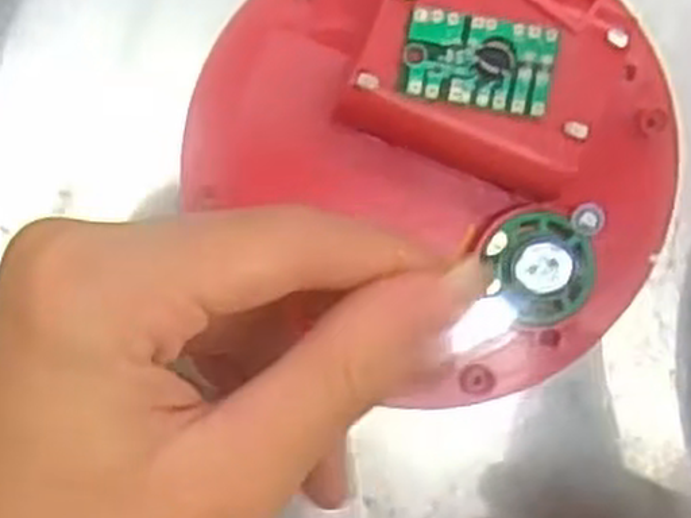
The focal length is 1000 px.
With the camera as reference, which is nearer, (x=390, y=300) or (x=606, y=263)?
(x=390, y=300)

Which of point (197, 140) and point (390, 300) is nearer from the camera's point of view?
point (390, 300)

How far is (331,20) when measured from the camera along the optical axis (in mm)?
272

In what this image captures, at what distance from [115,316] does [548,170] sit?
134 millimetres

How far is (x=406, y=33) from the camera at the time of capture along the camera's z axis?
0.26m

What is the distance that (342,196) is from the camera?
27.3cm

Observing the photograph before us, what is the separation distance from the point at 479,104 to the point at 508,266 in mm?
42

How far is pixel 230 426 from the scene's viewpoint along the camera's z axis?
0.608ft

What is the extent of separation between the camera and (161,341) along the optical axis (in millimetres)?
175

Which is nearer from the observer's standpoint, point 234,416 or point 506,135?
point 234,416

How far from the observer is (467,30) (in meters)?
0.26

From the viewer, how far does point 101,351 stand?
168 millimetres

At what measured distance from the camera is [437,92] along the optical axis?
0.26m

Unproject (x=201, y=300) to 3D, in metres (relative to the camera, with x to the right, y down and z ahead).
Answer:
(-0.026, 0.007, 0.179)

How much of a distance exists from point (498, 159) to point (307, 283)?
0.09 metres

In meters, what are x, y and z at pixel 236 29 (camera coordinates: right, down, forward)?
(-0.029, -0.060, 0.265)

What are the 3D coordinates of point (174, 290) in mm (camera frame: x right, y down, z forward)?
(-30, 5, 175)

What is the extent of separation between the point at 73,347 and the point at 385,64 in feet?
0.40

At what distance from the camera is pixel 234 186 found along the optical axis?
26.4 cm

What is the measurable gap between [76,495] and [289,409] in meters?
0.04
